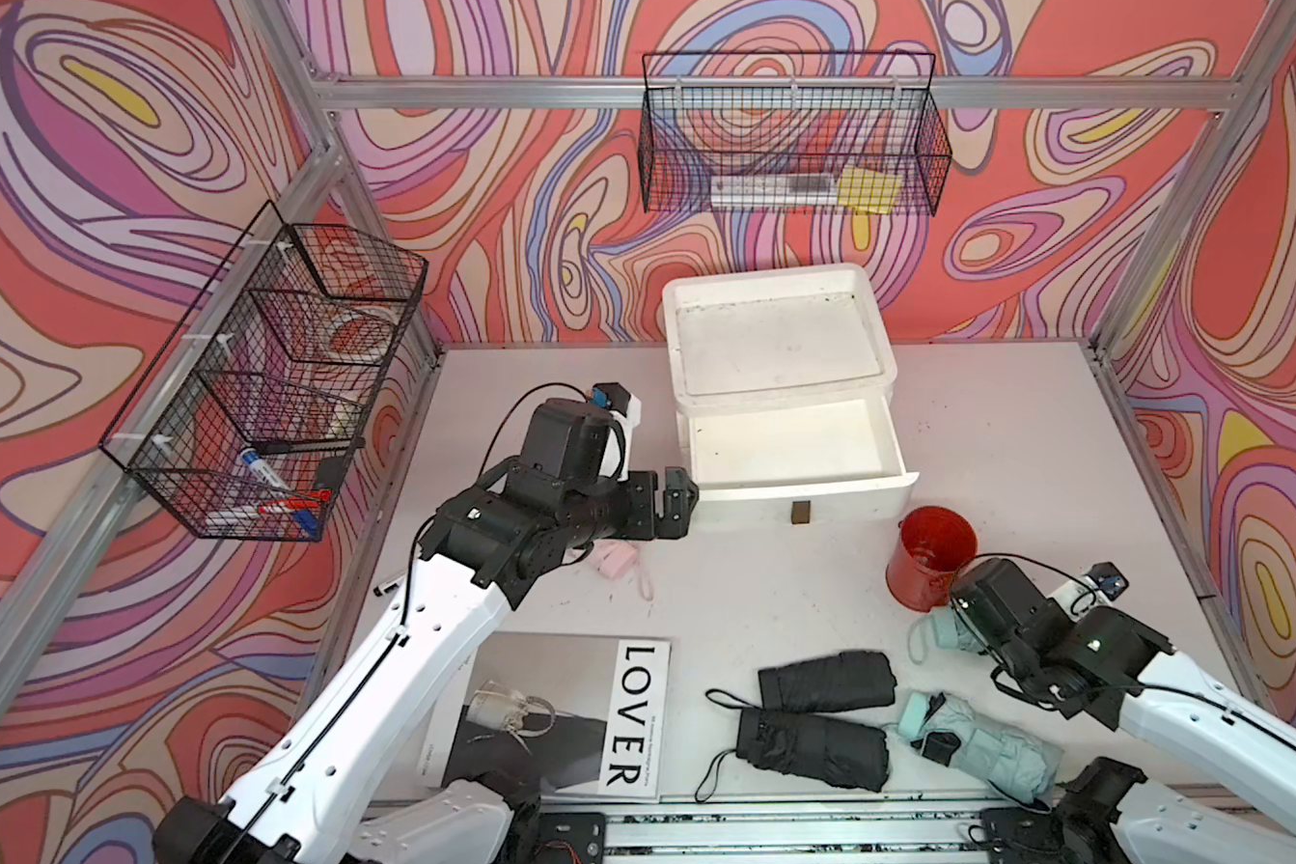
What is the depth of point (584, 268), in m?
1.153
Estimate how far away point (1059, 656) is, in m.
0.563
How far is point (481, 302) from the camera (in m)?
1.201
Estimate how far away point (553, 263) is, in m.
1.144
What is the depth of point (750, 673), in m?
0.874
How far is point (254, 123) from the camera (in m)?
0.825
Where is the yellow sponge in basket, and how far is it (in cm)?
(859, 186), 92.6 cm
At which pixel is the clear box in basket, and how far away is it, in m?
(781, 189), 0.828 m
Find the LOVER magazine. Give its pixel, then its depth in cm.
(582, 714), 80.6 cm
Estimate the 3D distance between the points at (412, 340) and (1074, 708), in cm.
110.9
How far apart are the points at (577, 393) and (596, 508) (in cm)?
10.9
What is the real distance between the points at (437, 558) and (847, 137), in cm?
77.9
